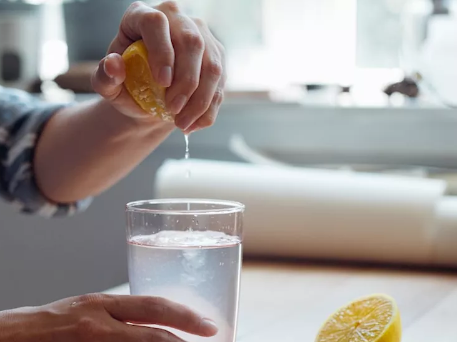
the lemon half on table near x=360, y=336 depth - 0.912 m
